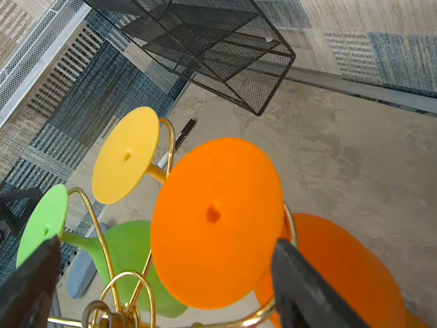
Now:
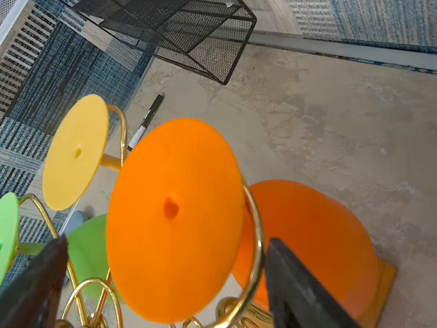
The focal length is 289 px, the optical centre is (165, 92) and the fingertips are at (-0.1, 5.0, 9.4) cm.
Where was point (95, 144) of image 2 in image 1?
[145, 151]
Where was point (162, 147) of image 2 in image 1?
[210, 160]
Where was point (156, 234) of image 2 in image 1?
[197, 234]
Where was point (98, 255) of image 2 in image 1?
[129, 254]
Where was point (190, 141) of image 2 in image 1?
[237, 157]
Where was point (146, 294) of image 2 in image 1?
[184, 284]
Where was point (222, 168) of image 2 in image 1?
[265, 185]
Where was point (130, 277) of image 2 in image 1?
[171, 268]
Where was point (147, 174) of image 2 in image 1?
[193, 182]
